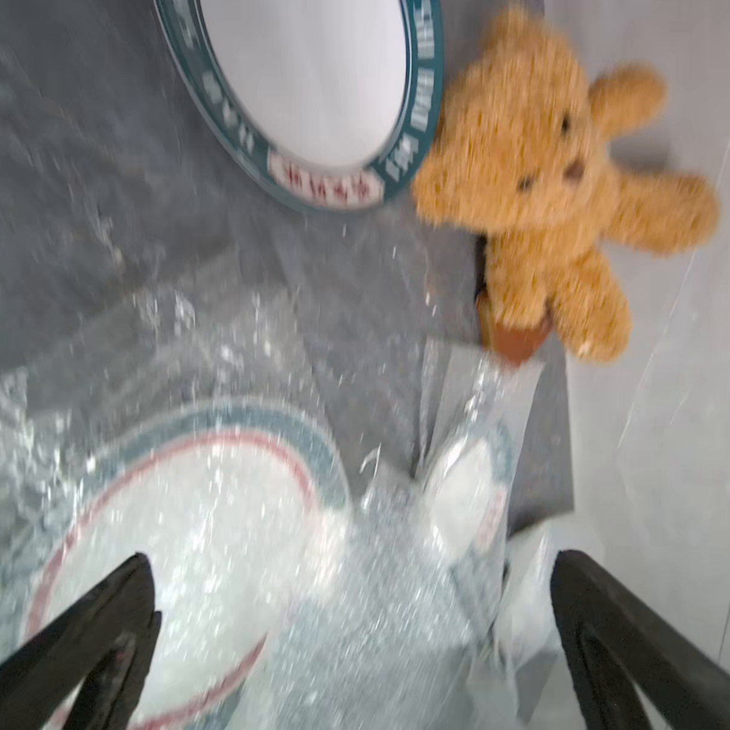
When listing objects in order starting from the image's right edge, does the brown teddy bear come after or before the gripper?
before
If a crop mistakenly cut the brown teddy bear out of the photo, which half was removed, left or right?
right
